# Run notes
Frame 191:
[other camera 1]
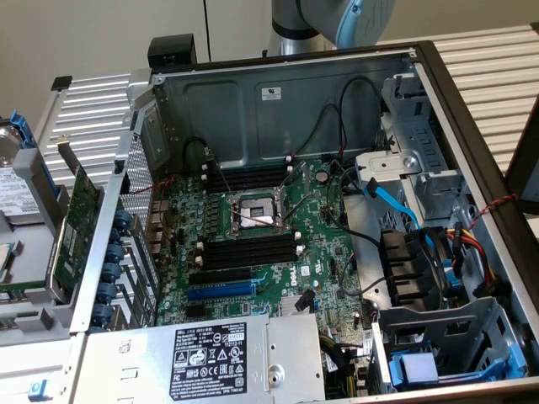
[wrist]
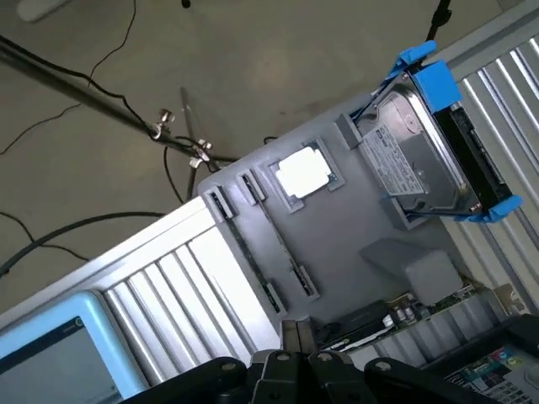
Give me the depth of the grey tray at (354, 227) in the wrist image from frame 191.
34.3 centimeters.
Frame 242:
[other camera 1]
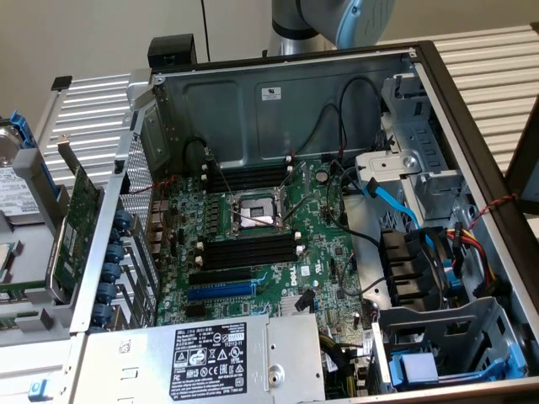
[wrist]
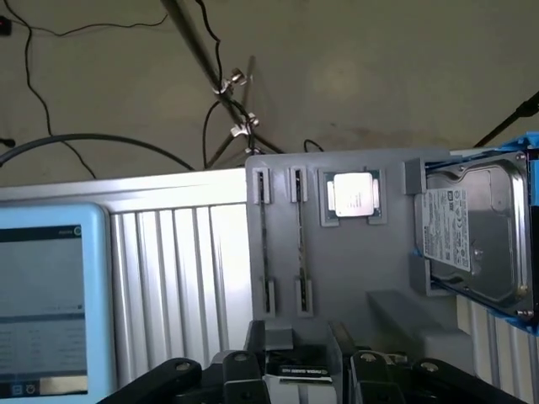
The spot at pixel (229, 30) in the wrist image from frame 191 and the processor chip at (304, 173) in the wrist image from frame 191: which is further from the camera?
The spot at pixel (229, 30) in the wrist image from frame 191.
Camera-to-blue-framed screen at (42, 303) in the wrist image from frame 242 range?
32.0 centimeters.
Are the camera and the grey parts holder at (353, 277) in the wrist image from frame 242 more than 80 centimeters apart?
Nope.
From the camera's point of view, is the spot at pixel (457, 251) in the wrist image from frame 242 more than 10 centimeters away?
Yep.
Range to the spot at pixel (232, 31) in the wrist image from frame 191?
120.1 centimeters.
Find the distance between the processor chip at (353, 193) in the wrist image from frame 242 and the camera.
32.1 centimeters.
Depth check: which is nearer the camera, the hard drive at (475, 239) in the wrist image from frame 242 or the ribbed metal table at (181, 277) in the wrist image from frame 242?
The hard drive.
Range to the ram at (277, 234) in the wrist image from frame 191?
33.4 centimeters.
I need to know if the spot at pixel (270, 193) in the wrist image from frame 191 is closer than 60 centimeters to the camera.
Yep.
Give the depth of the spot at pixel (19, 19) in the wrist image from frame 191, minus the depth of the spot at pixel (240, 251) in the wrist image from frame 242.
88.2 centimeters.
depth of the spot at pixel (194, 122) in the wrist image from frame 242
117.7 centimeters.
